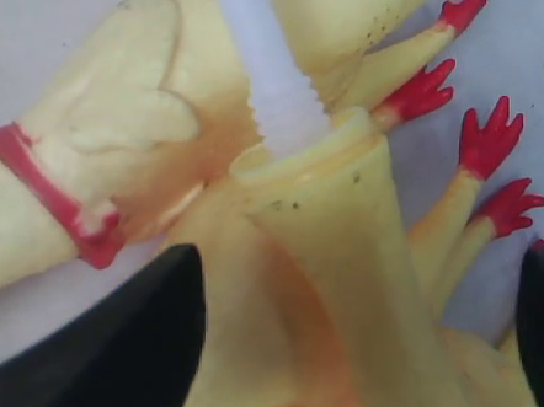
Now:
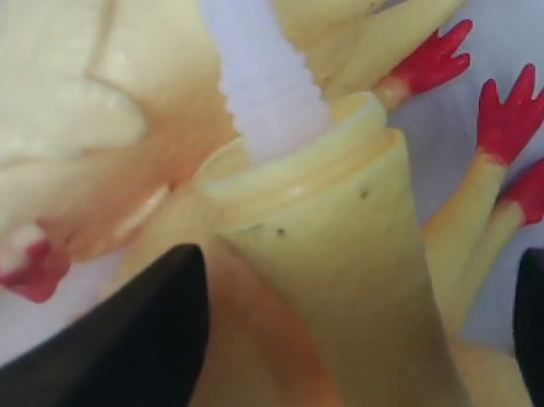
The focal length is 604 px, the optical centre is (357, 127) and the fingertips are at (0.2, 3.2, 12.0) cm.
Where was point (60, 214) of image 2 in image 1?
[127, 196]
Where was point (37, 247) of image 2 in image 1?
[111, 218]
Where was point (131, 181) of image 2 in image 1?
[179, 173]
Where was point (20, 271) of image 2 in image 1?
[98, 234]
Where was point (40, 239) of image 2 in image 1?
[113, 211]
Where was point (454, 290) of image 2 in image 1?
[434, 288]
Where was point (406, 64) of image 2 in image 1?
[398, 94]
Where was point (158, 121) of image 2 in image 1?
[208, 124]
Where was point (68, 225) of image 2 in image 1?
[129, 206]
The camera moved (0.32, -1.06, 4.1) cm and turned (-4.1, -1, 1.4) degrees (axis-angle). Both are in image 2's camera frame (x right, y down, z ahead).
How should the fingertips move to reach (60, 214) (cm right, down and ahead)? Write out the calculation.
Same point in image 1: (127, 196)
Lens distortion: small
Without the rotation = (127, 196) rotated by (4.1, 1, -1.4) degrees = (142, 158)
Disparity in x = 142 - 60 = 82 px
Pixels from centre = 142 - 357 = -215 px
Depth = (focal length × move right - pixels from centre × move ahead) / disparity = (604 × 0.32 - (-215) × 4.1) / 82 = (193.28 - (-881.5)) / 82 = 1074.78 / 82 = 13.1 cm
Right of the camera = (x - centre x) × depth / focal length = (60 - 357) × 13.1 / 604 = -6.4 cm
Down from the camera = (y - centre y) × depth / focal length = (214 - 127) × 13.1 / 604 = 1.9 cm
From the fingertips = (right, down, depth) - fingertips = (-6.4, 1.9, 13.1) - (0.2, 3.2, 12.0) = (-6.6, -1.3, 1.1) cm
Between the fingers? no
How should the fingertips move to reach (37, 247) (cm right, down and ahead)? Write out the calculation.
Same point in image 1: (111, 218)
Lens distortion: small
Without the rotation = (111, 218) rotated by (4.1, 1, -1.4) degrees = (127, 179)
Disparity in x = 127 - 37 = 90 px
Pixels from centre = 127 - 357 = -230 px
Depth = (focal length × move right - pixels from centre × move ahead) / disparity = (604 × 0.32 - (-230) × 4.1) / 90 = (193.28 - (-943)) / 90 = 1136.28 / 90 = 12.6 cm
Right of the camera = (x - centre x) × depth / focal length = (37 - 357) × 12.6 / 604 = -6.7 cm
Down from the camera = (y - centre y) × depth / focal length = (247 - 127) × 12.6 / 604 = 2.5 cm
From the fingertips = (right, down, depth) - fingertips = (-6.7, 2.5, 12.6) - (0.2, 3.2, 12.0) = (-6.9, -0.7, 0.6) cm
Between the fingers? no
